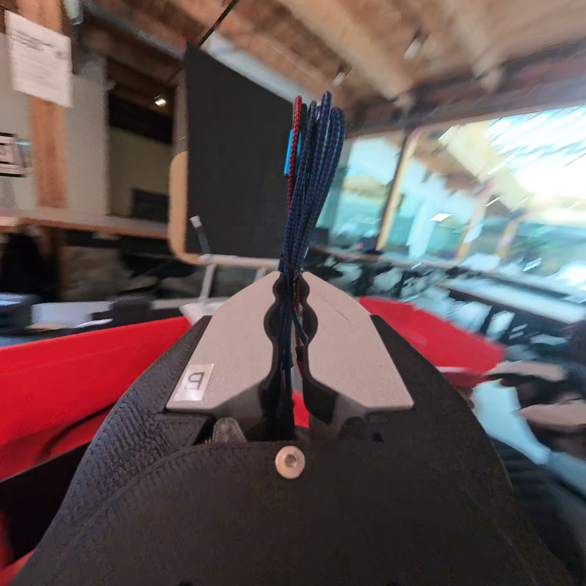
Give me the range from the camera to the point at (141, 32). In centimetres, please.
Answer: 318.4 centimetres
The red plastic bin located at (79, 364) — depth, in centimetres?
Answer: 28.2 centimetres
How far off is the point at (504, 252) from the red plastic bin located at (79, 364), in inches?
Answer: 247.0 inches
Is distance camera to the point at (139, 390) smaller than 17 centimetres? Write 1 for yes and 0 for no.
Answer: 1
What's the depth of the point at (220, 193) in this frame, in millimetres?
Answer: 563 millimetres
